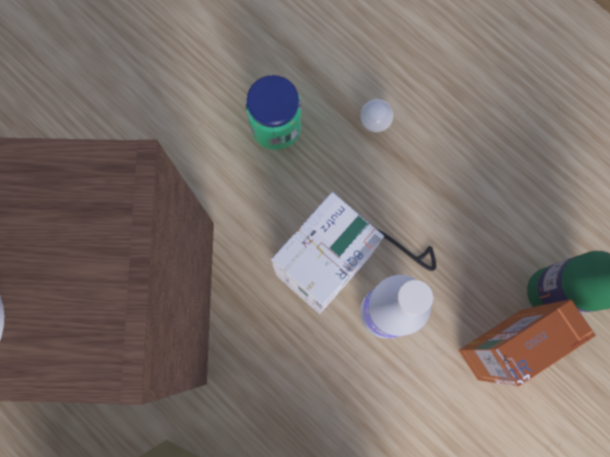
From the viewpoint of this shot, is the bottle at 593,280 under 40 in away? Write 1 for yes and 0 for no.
1
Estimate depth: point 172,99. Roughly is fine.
35 in
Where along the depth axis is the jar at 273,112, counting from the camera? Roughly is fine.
31 in
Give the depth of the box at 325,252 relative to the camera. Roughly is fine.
27 in
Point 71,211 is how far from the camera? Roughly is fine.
20 in
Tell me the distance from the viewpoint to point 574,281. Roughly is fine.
28 in
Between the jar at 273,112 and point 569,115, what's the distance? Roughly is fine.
15 in
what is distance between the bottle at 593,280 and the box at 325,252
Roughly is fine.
10 in
